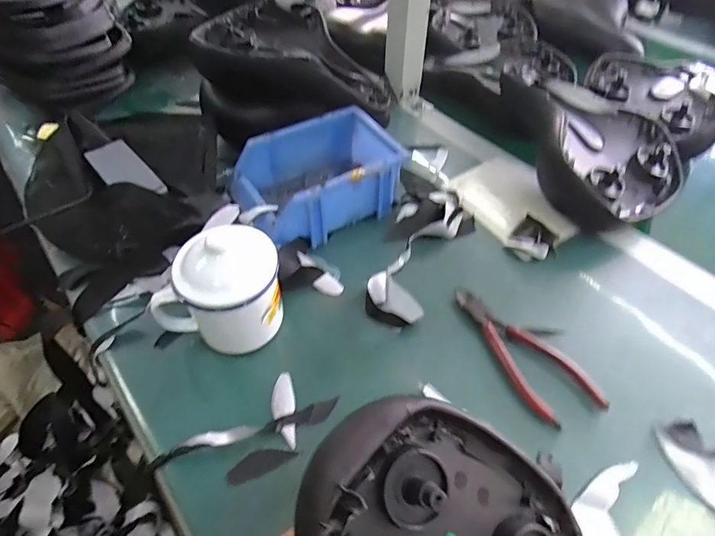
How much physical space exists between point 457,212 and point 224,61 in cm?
32.4

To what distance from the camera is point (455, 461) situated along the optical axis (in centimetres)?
27.3

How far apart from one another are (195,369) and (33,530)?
491 millimetres

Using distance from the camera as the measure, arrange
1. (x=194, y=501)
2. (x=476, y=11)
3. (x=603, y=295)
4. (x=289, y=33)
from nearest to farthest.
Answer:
(x=194, y=501) → (x=603, y=295) → (x=289, y=33) → (x=476, y=11)

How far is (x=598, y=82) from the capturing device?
63.9 cm

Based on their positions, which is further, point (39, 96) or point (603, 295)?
point (39, 96)

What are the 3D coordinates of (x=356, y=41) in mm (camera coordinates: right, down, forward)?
(-2, -382, 764)

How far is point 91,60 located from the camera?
70.2cm

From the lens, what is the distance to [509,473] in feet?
0.942

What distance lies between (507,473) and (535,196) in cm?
37.2

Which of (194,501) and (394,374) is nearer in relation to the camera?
(194,501)

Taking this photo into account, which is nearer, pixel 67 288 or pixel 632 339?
pixel 632 339

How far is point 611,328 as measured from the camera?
431mm

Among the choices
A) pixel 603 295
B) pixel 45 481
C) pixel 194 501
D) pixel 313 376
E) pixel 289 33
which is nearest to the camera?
pixel 194 501

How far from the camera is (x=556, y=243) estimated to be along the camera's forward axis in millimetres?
502

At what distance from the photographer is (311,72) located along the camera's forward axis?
552mm

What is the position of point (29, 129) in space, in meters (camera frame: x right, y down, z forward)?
(-0.493, -0.208, 0.679)

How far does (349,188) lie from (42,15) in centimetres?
51.7

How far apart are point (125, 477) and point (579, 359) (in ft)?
2.205

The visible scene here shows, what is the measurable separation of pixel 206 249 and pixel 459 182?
1.129 ft

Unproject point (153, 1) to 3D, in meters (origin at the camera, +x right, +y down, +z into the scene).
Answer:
(-0.387, -0.508, 0.861)

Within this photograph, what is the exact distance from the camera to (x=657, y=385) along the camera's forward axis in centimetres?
39.5

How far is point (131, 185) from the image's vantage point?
0.478 meters
